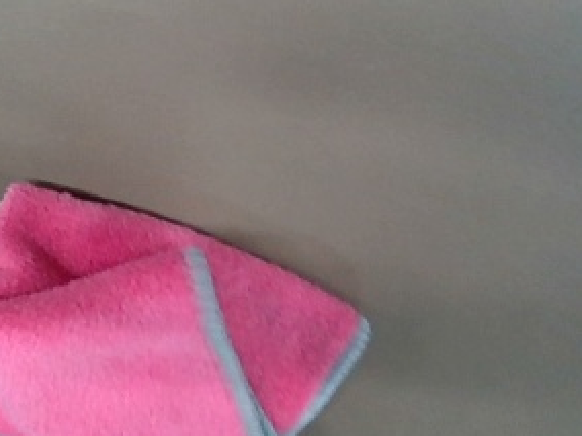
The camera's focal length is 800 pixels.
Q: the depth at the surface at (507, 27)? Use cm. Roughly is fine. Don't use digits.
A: Twenty-five centimetres.
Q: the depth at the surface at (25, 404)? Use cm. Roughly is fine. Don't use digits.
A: Twenty-five centimetres.
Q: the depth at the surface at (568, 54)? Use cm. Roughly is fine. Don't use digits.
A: Twenty-six centimetres.
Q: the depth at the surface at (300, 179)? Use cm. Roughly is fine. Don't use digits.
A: Twenty-seven centimetres.
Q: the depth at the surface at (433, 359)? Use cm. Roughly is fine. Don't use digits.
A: Thirty centimetres.
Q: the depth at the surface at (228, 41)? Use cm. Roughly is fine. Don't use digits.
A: Twenty-five centimetres.
